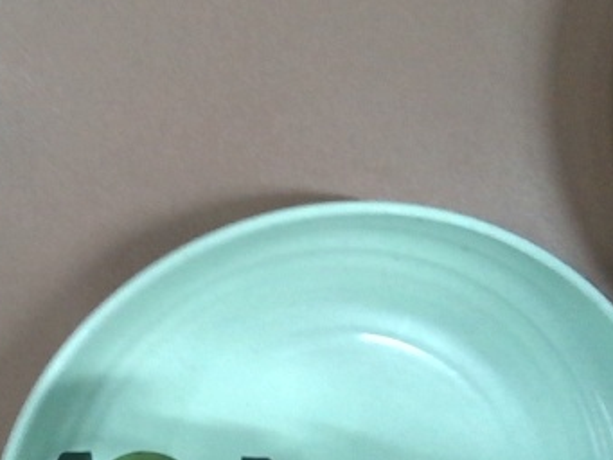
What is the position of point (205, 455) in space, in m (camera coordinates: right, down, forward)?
(-0.030, 0.066, 0.201)

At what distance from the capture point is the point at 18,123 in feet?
0.619

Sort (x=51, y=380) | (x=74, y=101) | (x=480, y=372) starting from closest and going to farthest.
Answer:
(x=51, y=380) → (x=74, y=101) → (x=480, y=372)

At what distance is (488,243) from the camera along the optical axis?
192 mm

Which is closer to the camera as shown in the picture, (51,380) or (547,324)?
(51,380)

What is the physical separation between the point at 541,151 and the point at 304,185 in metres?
0.072

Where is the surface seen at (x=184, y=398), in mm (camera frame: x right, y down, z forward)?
(-36, 49, 198)

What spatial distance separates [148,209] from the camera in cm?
19.8

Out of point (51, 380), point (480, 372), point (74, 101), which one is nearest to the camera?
point (51, 380)

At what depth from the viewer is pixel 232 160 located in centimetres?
20.2

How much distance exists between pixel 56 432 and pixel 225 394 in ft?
0.161

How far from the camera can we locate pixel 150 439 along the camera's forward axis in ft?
0.646

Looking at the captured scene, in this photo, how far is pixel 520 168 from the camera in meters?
0.219

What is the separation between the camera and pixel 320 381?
206 millimetres

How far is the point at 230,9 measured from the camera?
19.9 cm

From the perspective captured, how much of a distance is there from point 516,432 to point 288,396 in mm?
70

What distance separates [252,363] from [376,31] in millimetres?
103

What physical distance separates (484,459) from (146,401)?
0.340 feet

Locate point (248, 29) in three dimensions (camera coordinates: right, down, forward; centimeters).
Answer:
(-1.7, -5.7, 20.0)

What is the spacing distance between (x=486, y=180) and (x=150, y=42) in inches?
4.21

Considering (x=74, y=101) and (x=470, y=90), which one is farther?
(x=470, y=90)

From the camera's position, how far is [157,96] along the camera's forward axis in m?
0.196
